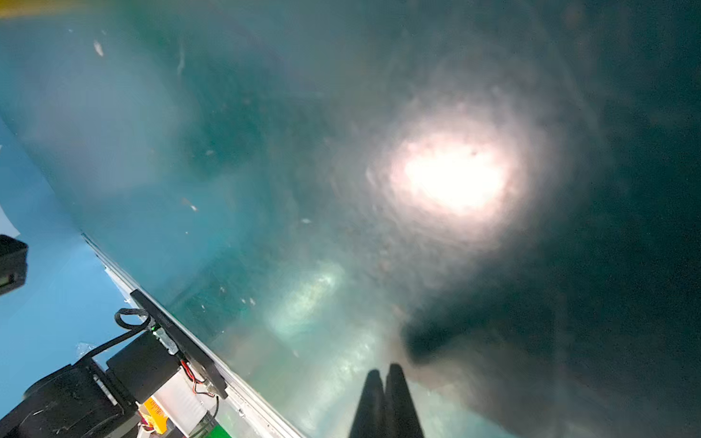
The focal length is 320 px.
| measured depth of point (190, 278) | 0.224 meters |
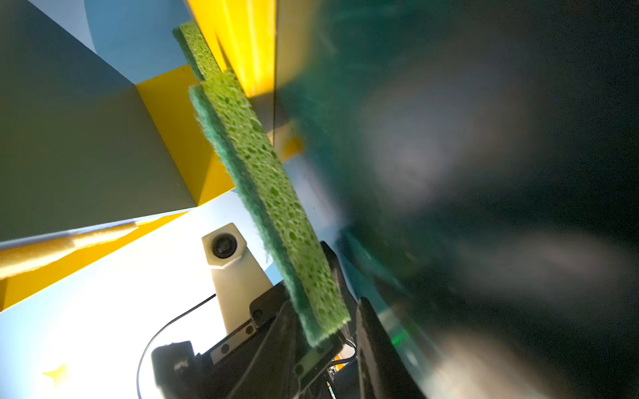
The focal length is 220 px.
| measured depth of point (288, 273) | 0.091 meters |
